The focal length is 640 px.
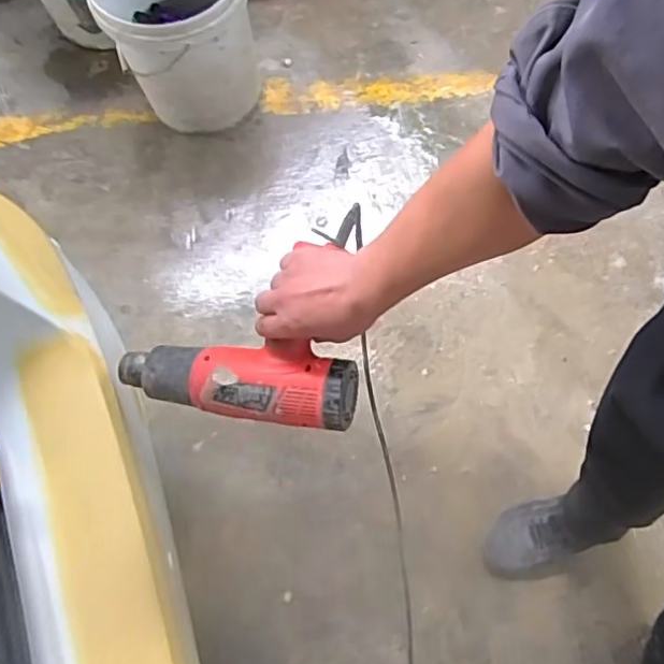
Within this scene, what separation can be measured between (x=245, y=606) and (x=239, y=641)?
0.054m

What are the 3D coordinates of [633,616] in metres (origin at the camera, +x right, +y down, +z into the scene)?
(0.551, 0.505, 1.177)

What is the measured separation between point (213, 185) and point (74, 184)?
0.335 meters

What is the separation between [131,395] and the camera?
781 millimetres

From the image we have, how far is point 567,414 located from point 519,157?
108.4cm

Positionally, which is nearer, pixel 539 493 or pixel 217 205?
pixel 539 493

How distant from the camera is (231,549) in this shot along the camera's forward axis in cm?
122.7

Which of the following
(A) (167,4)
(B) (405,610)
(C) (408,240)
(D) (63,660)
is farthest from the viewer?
(A) (167,4)

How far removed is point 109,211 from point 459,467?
0.983 meters

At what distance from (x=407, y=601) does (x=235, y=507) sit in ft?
1.165

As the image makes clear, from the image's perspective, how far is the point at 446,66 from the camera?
5.369ft

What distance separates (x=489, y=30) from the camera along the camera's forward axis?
1658mm

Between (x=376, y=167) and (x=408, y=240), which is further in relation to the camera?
(x=376, y=167)

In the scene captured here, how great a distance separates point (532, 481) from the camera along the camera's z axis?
1.256 m

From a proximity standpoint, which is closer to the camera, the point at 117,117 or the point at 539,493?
the point at 539,493

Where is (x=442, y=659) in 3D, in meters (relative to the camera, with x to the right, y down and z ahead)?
(0.201, 0.561, 1.182)

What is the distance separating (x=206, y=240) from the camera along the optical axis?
1.501 m

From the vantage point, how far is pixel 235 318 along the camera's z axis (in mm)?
1450

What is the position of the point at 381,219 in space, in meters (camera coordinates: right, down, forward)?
(0.124, -0.273, 1.491)

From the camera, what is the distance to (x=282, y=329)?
603 mm

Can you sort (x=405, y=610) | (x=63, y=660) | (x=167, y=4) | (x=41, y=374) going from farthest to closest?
(x=167, y=4)
(x=405, y=610)
(x=41, y=374)
(x=63, y=660)

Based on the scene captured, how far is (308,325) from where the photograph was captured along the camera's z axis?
1.949ft

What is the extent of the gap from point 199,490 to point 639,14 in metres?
1.164
